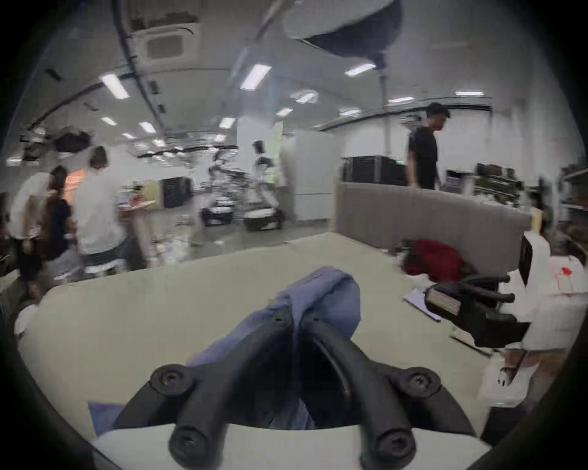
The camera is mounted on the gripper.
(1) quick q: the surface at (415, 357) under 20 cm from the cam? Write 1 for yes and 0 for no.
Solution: 0
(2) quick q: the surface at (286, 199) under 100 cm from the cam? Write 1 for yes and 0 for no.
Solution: 0
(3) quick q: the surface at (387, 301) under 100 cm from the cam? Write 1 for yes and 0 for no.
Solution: 1
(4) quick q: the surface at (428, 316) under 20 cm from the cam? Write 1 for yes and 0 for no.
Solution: 0
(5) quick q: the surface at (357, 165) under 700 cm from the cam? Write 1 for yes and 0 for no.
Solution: 1
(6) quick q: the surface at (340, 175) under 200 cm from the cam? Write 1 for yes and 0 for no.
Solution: 0
